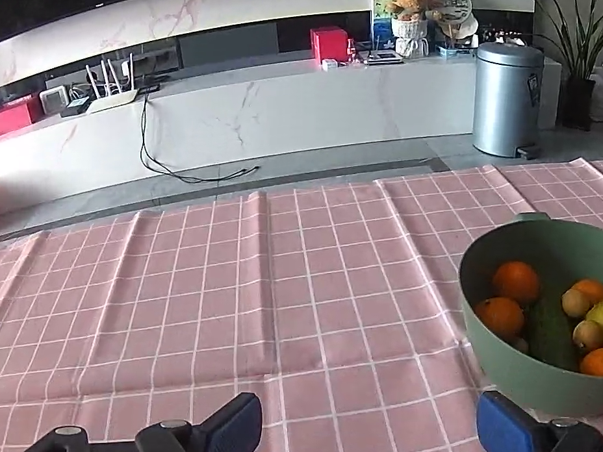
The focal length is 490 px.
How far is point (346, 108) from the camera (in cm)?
171.2
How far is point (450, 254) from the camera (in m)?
0.526
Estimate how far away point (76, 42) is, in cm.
149.2
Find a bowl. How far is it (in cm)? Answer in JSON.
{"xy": [566, 252], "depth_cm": 43.2}
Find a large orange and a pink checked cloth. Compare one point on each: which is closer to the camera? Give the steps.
Large orange: at (515, 281), depth ≈ 40.3 cm
Pink checked cloth: at (320, 301), depth ≈ 47.1 cm
Depths: 40.3 < 47.1
Closer: large orange
